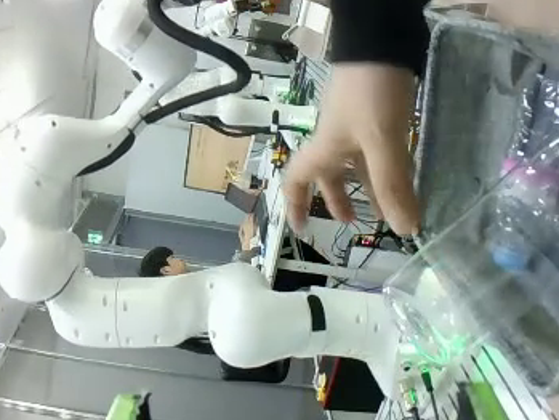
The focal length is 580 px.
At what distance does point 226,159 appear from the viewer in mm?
3339

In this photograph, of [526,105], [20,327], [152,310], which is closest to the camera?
[526,105]

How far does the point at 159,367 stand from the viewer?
403.5 centimetres

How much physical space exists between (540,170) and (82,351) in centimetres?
401.1

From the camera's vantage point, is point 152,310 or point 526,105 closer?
point 526,105

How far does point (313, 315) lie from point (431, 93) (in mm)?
471

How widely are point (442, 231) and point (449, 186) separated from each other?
4.7cm

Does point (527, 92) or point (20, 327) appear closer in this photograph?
point (527, 92)

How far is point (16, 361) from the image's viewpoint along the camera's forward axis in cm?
363.8

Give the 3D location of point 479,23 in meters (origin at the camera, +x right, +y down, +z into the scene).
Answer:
(0.157, -0.149, 0.420)

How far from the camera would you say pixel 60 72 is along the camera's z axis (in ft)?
14.573

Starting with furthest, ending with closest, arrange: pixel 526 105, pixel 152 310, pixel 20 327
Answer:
1. pixel 20 327
2. pixel 152 310
3. pixel 526 105

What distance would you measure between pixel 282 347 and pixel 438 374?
0.257 metres

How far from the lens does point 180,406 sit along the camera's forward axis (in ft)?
12.401

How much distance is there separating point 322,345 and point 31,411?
310.5 cm

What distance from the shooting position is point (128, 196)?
5800 mm

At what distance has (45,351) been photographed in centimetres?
382.5

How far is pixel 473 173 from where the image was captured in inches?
22.24

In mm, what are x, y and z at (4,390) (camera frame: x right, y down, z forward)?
(-1828, 1171, 3375)

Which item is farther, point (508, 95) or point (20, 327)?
point (20, 327)

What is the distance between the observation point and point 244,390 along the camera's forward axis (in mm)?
4082

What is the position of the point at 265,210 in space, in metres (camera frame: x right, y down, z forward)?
(-0.072, 0.004, 2.836)

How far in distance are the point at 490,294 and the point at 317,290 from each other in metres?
0.492
